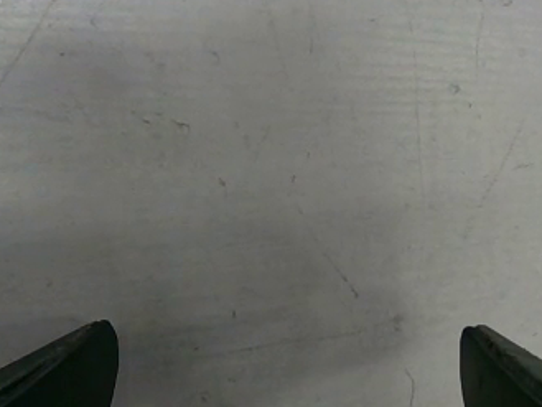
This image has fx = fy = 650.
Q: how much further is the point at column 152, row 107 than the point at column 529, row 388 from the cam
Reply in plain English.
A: Depth difference is 5.4 centimeters.
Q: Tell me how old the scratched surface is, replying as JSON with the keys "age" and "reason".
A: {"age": null, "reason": "The photo can't show how old the surface is; scratches alone don't tell its age."}
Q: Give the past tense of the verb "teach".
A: Taught
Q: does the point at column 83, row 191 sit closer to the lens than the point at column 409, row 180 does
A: yes
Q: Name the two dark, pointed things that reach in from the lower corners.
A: Probably gripper fingers
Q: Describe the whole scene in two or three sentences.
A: A pale grey, scuffed surface fills the view, with scattered scratches and small dark marks. Two dark tips, probably the gripper's fingers, poke in at the lower left and lower right. Nothing else appears to be resting on the surface.
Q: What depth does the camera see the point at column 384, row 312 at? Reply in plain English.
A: Depth: 17.8 centimeters.
